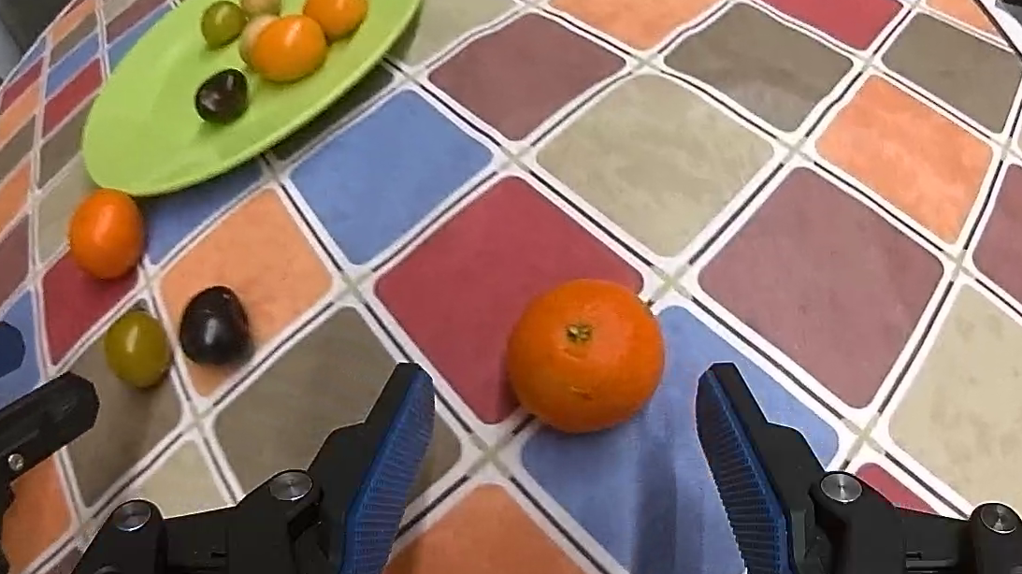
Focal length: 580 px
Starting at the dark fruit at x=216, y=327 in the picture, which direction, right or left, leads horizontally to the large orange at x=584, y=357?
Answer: Right
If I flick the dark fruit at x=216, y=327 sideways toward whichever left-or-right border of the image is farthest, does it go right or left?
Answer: Right
